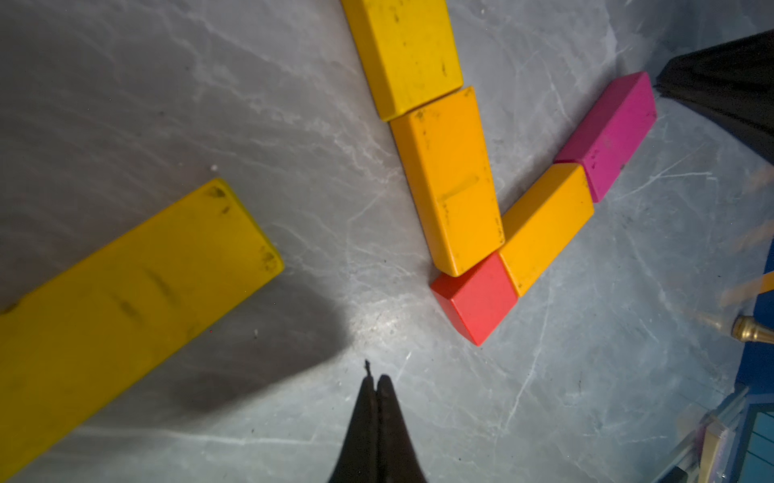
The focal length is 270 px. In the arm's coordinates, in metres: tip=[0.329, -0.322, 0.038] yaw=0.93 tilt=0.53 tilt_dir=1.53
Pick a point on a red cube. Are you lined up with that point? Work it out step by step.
Red cube: pixel (477, 297)
Going straight down, the gripper lands at: (357, 358)
Error right in the image ≈ 0.048 m
Error up in the image ≈ 0.022 m
Image right, in the arm's axes = (cos(yaw), sin(yaw)) = (cos(0.93), sin(0.93)) = (0.598, 0.802)
Image up, in the arm's axes = (-sin(yaw), cos(yaw)) = (-0.802, 0.598)
Move = error right × image right + error up × image up = 0.048 × (0.598, 0.802) + 0.022 × (-0.802, 0.598) = (0.011, 0.052) m
Target = tip + move = (0.329, -0.322) + (0.011, 0.052) = (0.340, -0.270) m
Length of the move = √(0.011² + 0.052²) = 0.053 m
Lined up (within 0.02 m)? 0.053 ≥ 0.02, so no
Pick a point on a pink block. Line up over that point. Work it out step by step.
Pink block: pixel (606, 139)
Going straight down, the gripper lands at: (357, 358)
Error right in the image ≈ 0.128 m
Error up in the image ≈ 0.087 m
Image right, in the arm's axes = (cos(yaw), sin(yaw)) = (cos(0.93), sin(0.93)) = (0.598, 0.802)
Image up, in the arm's axes = (-sin(yaw), cos(yaw)) = (-0.802, 0.598)
Move = error right × image right + error up × image up = 0.128 × (0.598, 0.802) + 0.087 × (-0.802, 0.598) = (0.007, 0.155) m
Target = tip + move = (0.329, -0.322) + (0.007, 0.155) = (0.336, -0.167) m
Length of the move = √(0.007² + 0.155²) = 0.155 m
Lined up already (within 0.02 m)? 0.155 ≥ 0.02, so no
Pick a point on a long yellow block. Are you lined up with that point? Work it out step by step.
Long yellow block: pixel (439, 133)
Going straight down, the gripper lands at: (357, 358)
Error right in the image ≈ 0.025 m
Error up in the image ≈ 0.084 m
Image right, in the arm's axes = (cos(yaw), sin(yaw)) = (cos(0.93), sin(0.93)) = (0.598, 0.802)
Image up, in the arm's axes = (-sin(yaw), cos(yaw)) = (-0.802, 0.598)
Move = error right × image right + error up × image up = 0.025 × (0.598, 0.802) + 0.084 × (-0.802, 0.598) = (-0.052, 0.070) m
Target = tip + move = (0.329, -0.322) + (-0.052, 0.070) = (0.277, -0.252) m
Length of the move = √((-0.052)² + 0.070²) = 0.087 m
Lined up (within 0.02 m)? 0.087 ≥ 0.02, so no
